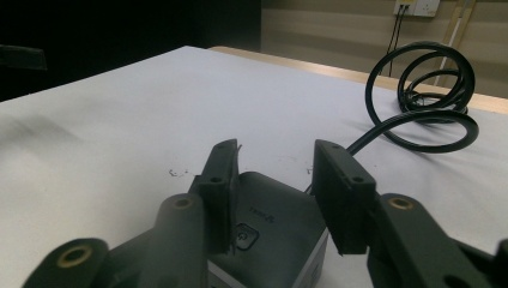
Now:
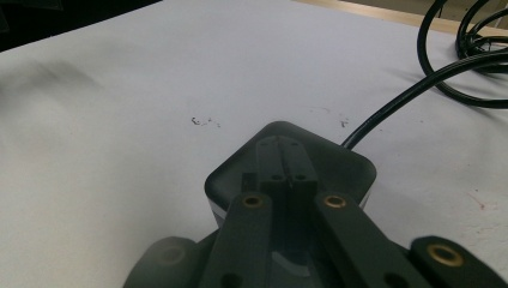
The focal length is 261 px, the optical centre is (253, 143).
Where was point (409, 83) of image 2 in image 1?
[362, 132]
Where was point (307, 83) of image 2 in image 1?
[275, 134]
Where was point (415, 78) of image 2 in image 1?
[367, 128]
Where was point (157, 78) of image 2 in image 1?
[136, 132]
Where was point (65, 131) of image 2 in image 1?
[39, 187]
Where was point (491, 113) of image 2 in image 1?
[431, 157]
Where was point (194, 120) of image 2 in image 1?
[171, 172]
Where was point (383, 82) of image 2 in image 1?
[342, 132]
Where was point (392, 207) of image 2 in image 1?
hidden
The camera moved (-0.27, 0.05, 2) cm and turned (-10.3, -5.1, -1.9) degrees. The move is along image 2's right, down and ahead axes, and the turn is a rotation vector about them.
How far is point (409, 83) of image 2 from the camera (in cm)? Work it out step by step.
Match in image 1: (362, 132)
Lens distortion: small
With the camera's turn undone = (362, 132) rotated by (10.3, 5.1, 1.9) degrees = (395, 87)
Shift in x = 395 - 409 = -14 px
Pixels from centre = 395 - 253 = 142 px
Depth = (focal length * move right - pixels from centre * move ahead) / shift = (261 * (-0.27) - 142 * 2) / (-14) = (-70.47 - 284) / (-14) = -354.47 / (-14) = 25.3 cm
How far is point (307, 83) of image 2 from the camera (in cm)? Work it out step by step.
Match in image 1: (275, 134)
Lens distortion: small
With the camera's turn undone = (275, 134) rotated by (10.3, 5.1, 1.9) degrees = (301, 87)
Shift in x = 301 - 307 = -6 px, too small to triangulate
Depth: about 26.5 cm
